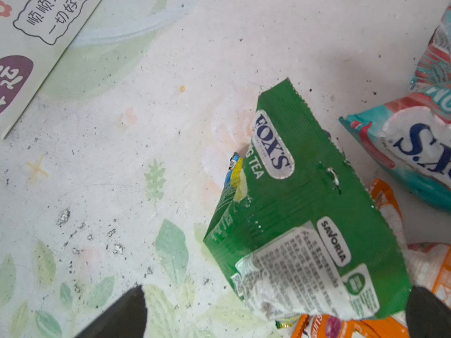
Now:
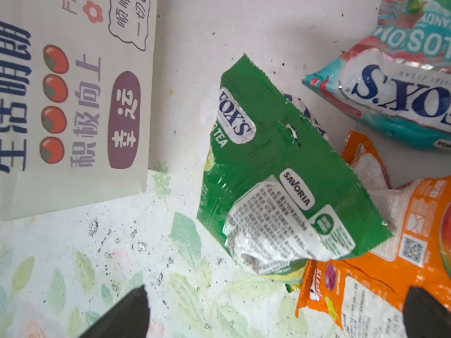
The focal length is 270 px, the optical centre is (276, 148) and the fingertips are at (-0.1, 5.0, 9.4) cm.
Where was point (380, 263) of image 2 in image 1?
[398, 328]
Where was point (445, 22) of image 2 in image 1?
out of view
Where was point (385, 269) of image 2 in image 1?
[402, 335]
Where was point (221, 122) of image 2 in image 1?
[258, 149]
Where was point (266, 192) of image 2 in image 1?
[301, 239]
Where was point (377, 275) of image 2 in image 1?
out of view
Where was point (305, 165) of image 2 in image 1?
[344, 217]
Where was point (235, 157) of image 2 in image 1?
[270, 194]
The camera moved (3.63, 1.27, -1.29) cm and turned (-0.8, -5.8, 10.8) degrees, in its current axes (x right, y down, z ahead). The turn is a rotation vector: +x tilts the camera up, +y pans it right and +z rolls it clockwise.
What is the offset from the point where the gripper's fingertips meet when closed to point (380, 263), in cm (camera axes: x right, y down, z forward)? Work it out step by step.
In image 1: (398, 328)
Lens distortion: small
Without the rotation = (398, 328) rotated by (0.8, 5.8, -10.8) degrees = (465, 303)
Parallax in x = 465 - 380 = 85 px
Pixels from centre = 465 - 276 = 189 px
Depth = (focal length × move right - pixels from centre × move ahead) / parallax = (270 × 3.63 - 189 × (-1.29)) / 85 = (980.1 - (-243.81)) / 85 = 1223.91 / 85 = 14.4 cm
Right of the camera ≈ 5.6 cm
Down from the camera ≈ 5.7 cm
From the fingertips = (right, down, depth) - fingertips = (5.6, 5.7, 14.4) - (-0.1, 5.0, 9.4) = (5.7, 0.7, 5.0) cm
Between the fingers? no
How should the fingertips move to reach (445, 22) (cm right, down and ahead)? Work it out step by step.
In image 1: out of view, so can't triangulate
Estimated depth ≈ 13.4 cm
Right of the camera ≈ 8.4 cm
Down from the camera ≈ -5.9 cm
From the fingertips = (right, down, depth) - fingertips = (8.4, -5.9, 13.4) - (-0.1, 5.0, 9.4) = (8.5, -10.9, 4.0) cm
Between the fingers? no
